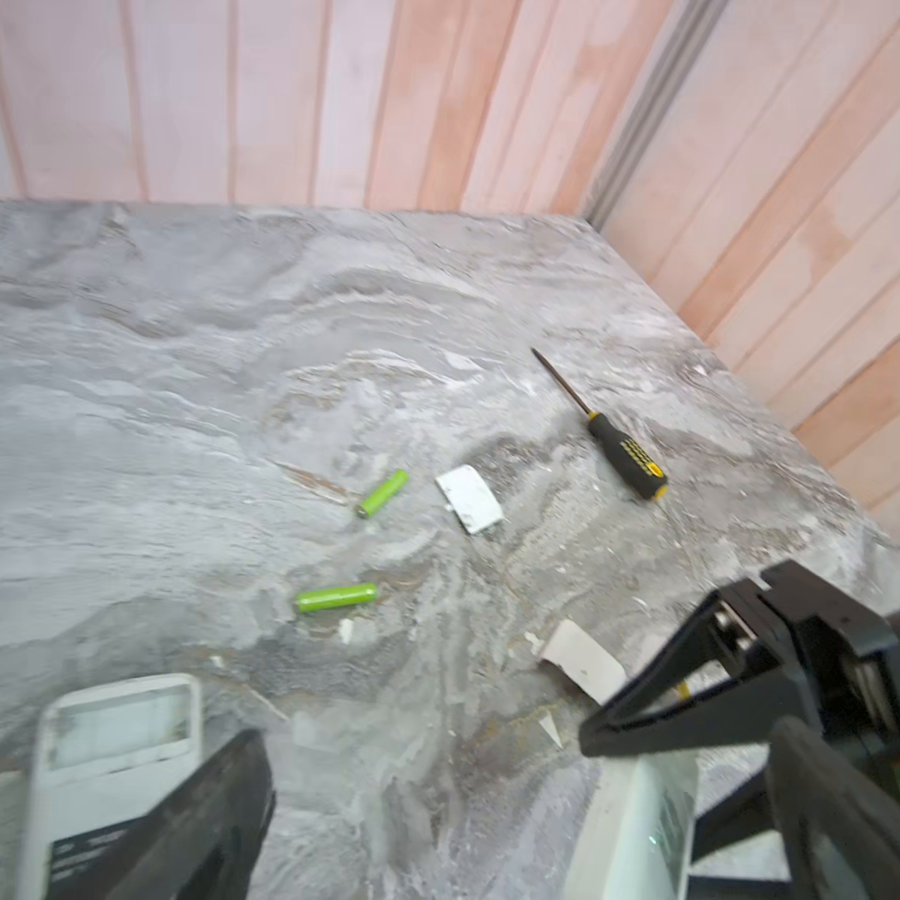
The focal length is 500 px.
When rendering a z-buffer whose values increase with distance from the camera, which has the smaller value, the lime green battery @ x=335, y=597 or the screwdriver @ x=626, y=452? the lime green battery
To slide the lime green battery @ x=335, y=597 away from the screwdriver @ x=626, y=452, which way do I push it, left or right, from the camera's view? left
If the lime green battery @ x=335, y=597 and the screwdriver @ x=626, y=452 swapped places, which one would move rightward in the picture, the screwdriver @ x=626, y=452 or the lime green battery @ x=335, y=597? the lime green battery
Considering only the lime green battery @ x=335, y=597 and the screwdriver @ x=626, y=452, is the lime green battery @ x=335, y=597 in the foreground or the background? the foreground
